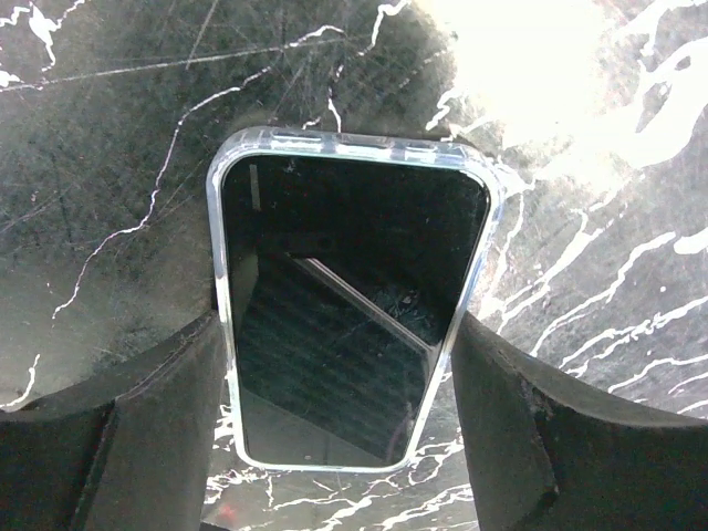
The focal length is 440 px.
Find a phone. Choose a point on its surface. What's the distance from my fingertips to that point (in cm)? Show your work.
Where the fingertips would meet: pixel (340, 322), depth ≈ 14.9 cm
Phone: pixel (333, 226), depth ≈ 11.5 cm
Ahead = object depth − fingertip depth = 11.5 − 14.9 = -3.4 cm
Right of the fingertips ≈ -0.1 cm
Down from the fingertips ≈ -3.0 cm
Straight-line distance = √(ahead² + right² + down²) = √((-3.4)² + (-0.1)² + (-3.0)²) = 4.5 cm
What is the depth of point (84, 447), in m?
0.06
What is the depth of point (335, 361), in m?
0.15
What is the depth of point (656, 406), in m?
0.20
